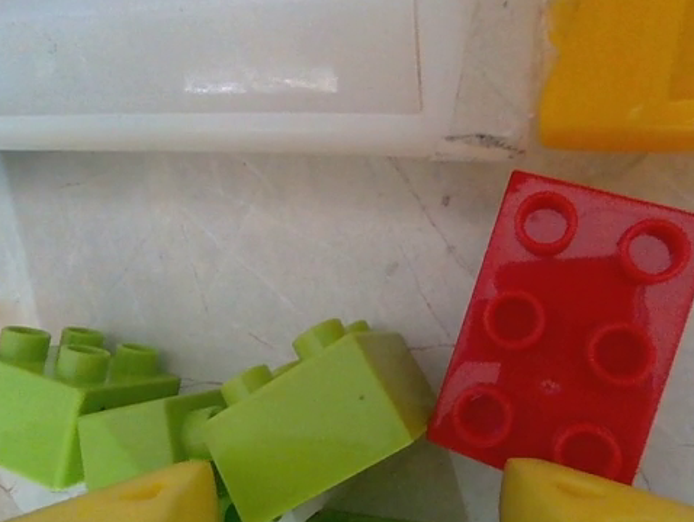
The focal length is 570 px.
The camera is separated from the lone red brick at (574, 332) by 9 cm.
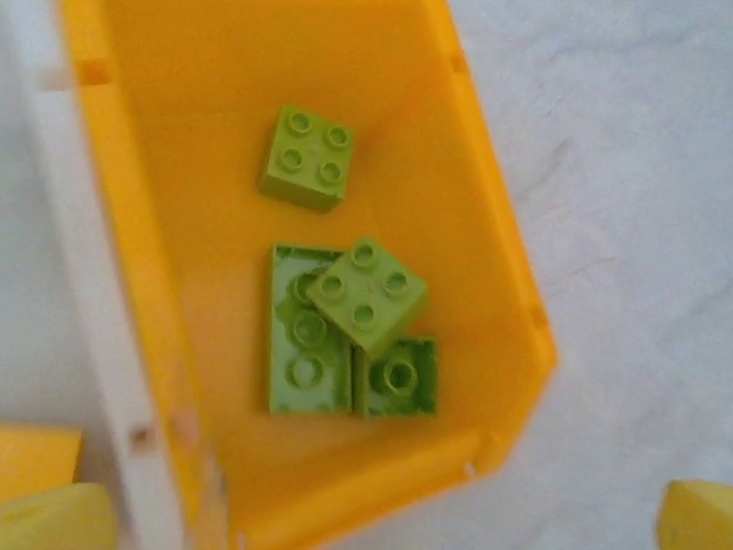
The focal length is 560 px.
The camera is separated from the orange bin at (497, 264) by 18 cm.
